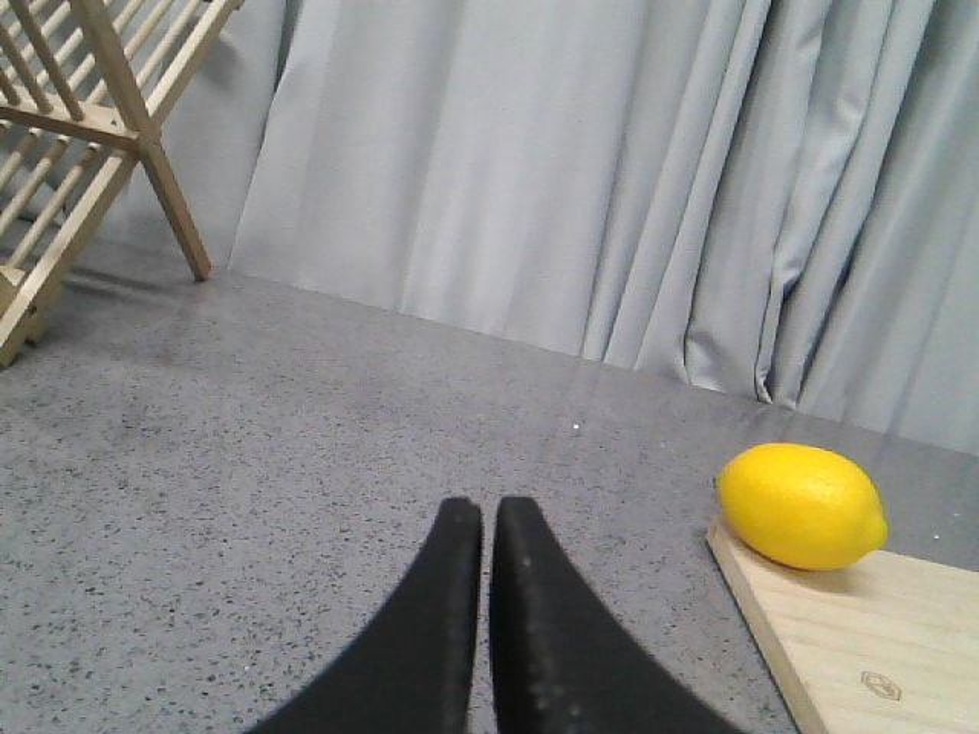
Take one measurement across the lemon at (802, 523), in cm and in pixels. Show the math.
Actual size ≈ 6.5 cm
Edges: (802, 445), (802, 568)
Apparent size = 568 - 445 = 123 px
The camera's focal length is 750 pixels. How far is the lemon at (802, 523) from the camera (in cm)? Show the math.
Distance = focal length * actual size / apparent size = 750 * 6.5 / 123 = 39.6 cm
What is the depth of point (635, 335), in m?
0.800
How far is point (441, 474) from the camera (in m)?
0.473
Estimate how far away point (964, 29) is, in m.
0.705
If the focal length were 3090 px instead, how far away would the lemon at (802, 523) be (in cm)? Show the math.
Distance = focal length * actual size / apparent size = 3090 * 6.5 / 123 = 163.3 cm
